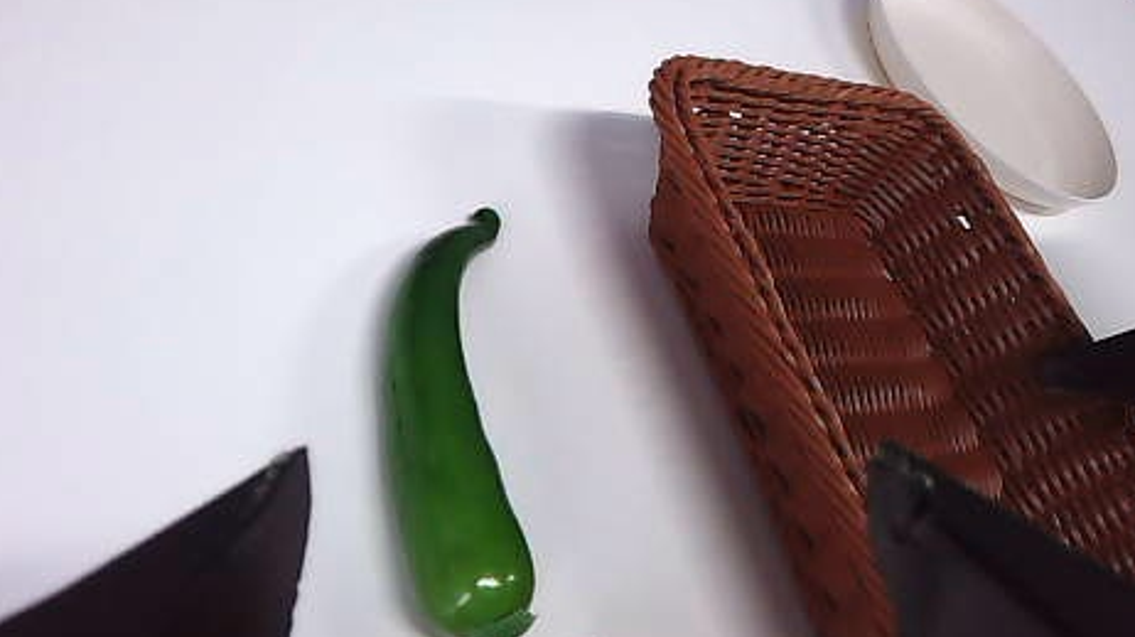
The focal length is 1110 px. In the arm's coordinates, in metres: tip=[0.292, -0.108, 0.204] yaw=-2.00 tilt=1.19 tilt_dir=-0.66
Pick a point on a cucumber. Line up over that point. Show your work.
Cucumber: pixel (450, 453)
Spot straight below the gripper: below the picture
Offset right in the picture: about 0.040 m
Offset up in the picture: about 0.107 m
Picture right, in the arm's axes = (cos(yaw), sin(yaw)) = (cos(-2.00), sin(-2.00)) = (-0.416, -0.909)
Picture up, in the arm's axes = (-sin(yaw), cos(yaw)) = (0.909, -0.416)
Move = offset right * picture right + offset up * picture up = 0.040 * (-0.416, -0.909) + 0.107 * (0.909, -0.416) = (0.081, -0.081) m
Goal = tip + move = (0.292, -0.108) + (0.081, -0.081) = (0.373, -0.189) m
Distance to move = sqrt(0.081^2 + (-0.081)^2) = 0.115 m
Lined up to begin with (within 0.02 m)? 0.115 >= 0.02, so no
